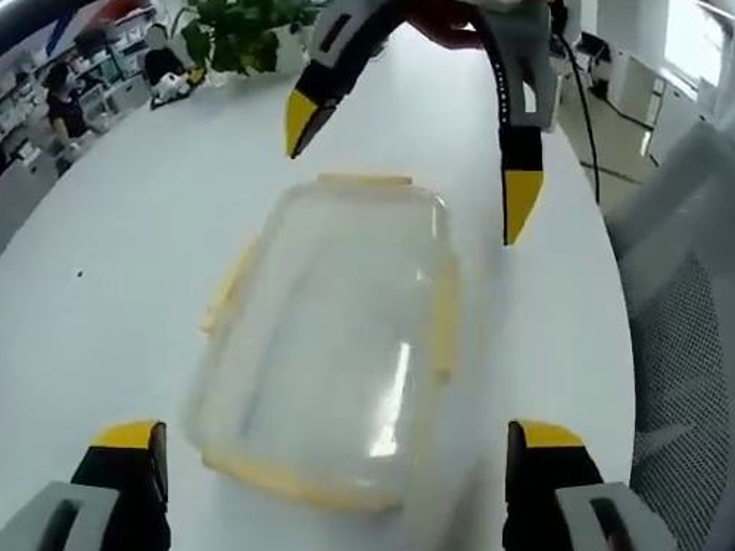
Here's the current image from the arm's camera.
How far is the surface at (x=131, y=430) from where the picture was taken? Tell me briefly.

The depth is 70 millimeters.

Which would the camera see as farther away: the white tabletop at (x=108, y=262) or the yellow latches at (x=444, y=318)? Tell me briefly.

Farther: the white tabletop

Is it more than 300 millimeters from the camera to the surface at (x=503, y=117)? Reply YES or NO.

NO

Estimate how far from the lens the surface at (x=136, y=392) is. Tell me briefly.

191 millimeters or so.

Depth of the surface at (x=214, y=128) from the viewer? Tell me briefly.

It's 466 millimeters away.

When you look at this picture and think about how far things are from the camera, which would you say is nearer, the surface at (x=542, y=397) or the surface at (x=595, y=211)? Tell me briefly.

The surface at (x=542, y=397) is closest.

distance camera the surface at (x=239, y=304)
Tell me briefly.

228 millimeters.

